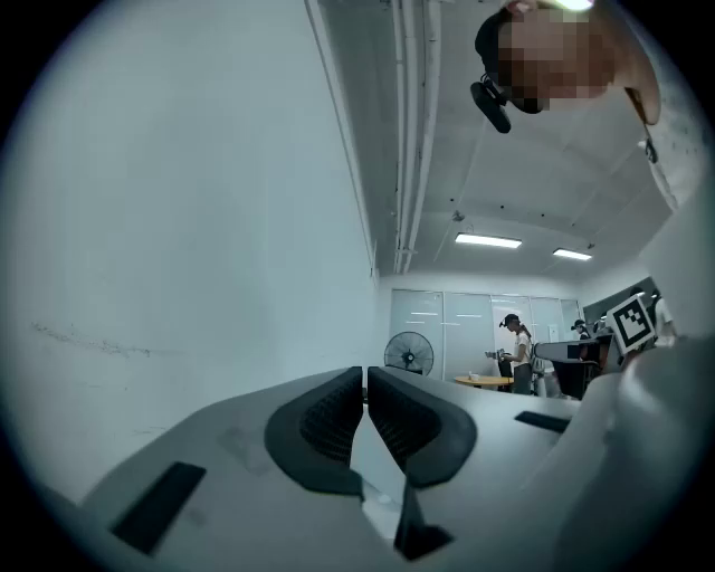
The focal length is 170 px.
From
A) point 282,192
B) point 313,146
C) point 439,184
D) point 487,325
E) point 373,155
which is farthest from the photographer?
point 487,325

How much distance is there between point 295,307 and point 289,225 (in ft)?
0.835

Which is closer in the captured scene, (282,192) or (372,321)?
(282,192)

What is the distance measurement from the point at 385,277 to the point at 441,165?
226.7 cm

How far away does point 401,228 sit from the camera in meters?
2.171

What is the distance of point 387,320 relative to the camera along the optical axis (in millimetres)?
3181

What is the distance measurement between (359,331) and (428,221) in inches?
98.64

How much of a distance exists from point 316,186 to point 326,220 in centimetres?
16.0

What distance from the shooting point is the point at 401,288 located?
3.365m

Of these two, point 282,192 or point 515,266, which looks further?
point 515,266

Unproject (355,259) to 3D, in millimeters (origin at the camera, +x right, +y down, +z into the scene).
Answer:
(-31, -202, 1318)

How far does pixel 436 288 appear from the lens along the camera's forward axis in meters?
3.249

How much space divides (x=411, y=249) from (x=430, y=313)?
134.5 centimetres

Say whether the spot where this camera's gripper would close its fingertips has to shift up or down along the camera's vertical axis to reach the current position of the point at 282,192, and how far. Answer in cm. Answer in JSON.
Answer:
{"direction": "up", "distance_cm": 30.3}

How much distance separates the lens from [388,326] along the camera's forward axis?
3133mm

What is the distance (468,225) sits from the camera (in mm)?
2871

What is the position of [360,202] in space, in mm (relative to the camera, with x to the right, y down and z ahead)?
(4, -658, 1260)

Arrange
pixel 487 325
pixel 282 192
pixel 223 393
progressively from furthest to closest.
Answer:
1. pixel 487 325
2. pixel 282 192
3. pixel 223 393

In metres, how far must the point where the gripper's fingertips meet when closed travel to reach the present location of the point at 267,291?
0.363

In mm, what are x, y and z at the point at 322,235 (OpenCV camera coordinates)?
(-157, -210, 678)

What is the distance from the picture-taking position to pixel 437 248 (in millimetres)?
3499

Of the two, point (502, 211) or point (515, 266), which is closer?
point (502, 211)

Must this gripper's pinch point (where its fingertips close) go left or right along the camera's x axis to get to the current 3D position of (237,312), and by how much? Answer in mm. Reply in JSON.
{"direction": "left", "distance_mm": 253}

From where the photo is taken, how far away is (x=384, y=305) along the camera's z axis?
3.290 metres

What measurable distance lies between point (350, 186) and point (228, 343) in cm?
108.0

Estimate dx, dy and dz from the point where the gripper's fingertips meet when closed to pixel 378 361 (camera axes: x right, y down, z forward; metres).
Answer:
(0.331, 1.354, 2.821)

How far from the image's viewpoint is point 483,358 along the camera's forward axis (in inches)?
103.11
